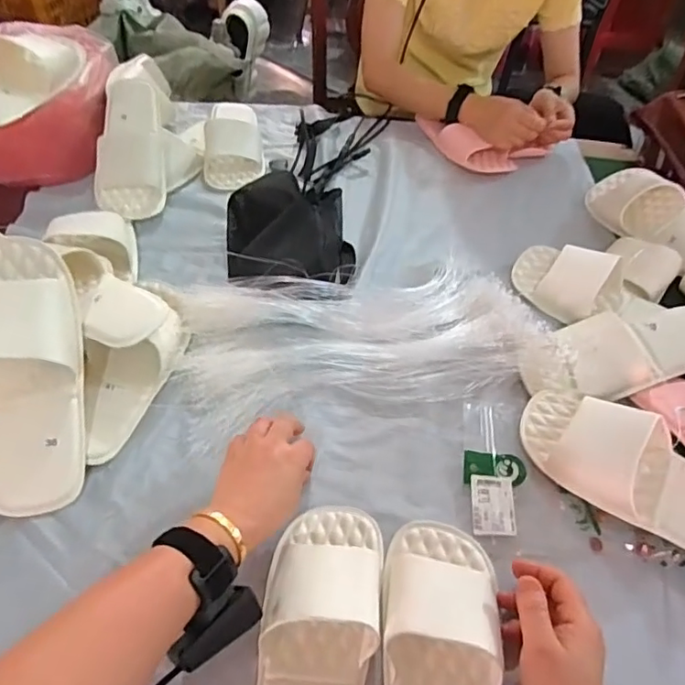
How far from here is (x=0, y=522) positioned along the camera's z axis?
0.524 m

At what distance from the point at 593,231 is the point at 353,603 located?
67.2 cm

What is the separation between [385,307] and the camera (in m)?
0.704

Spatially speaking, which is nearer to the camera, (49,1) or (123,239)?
(123,239)

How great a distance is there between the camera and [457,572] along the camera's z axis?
471mm

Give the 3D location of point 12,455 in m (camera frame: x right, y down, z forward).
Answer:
(-0.315, 0.108, 0.533)

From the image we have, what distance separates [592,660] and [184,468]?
393 mm

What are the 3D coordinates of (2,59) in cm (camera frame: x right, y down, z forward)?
(-47.7, -39.7, 78.3)

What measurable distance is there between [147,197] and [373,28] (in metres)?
0.526

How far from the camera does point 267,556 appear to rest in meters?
0.507

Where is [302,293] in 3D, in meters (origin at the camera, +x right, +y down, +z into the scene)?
(-0.047, -0.058, 0.657)

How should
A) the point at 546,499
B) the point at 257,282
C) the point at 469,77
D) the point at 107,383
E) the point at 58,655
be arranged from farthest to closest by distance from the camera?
the point at 469,77, the point at 257,282, the point at 107,383, the point at 546,499, the point at 58,655

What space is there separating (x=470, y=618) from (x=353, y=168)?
0.677 meters

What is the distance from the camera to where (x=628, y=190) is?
81.1 cm

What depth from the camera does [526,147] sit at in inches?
36.82

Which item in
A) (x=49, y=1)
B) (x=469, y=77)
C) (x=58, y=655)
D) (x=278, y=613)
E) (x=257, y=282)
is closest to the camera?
(x=58, y=655)

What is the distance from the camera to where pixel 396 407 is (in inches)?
24.13

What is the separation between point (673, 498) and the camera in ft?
1.733

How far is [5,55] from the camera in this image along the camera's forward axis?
78.2 cm

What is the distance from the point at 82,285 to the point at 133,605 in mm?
394

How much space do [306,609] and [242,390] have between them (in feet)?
0.811

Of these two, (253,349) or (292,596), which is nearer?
(292,596)

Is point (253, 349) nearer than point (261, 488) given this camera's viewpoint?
No
